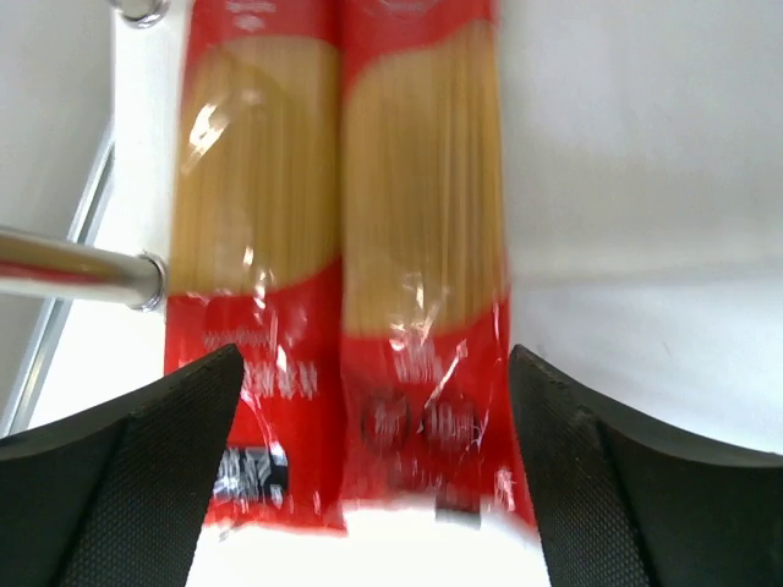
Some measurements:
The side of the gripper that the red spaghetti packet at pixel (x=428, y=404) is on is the right.
